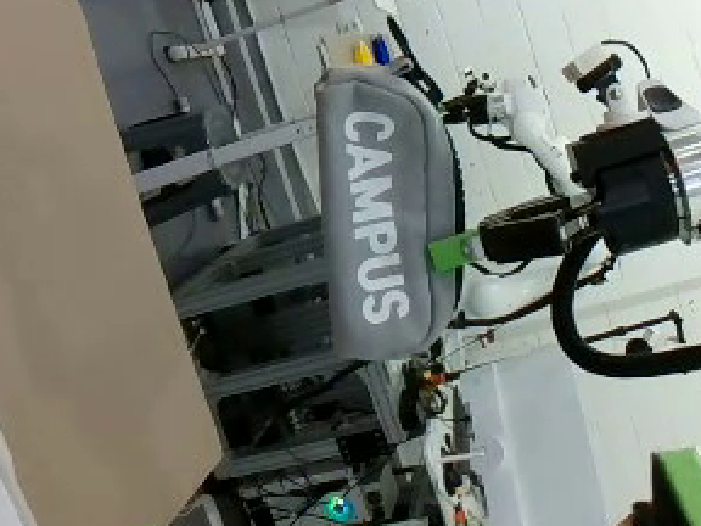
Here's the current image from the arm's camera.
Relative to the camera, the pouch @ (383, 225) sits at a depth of 0.61 m.
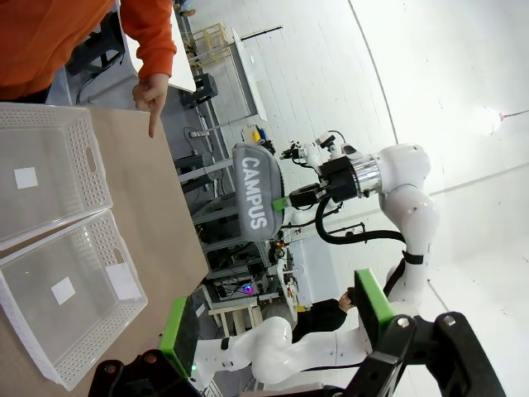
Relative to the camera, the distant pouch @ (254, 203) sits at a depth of 0.61 m.
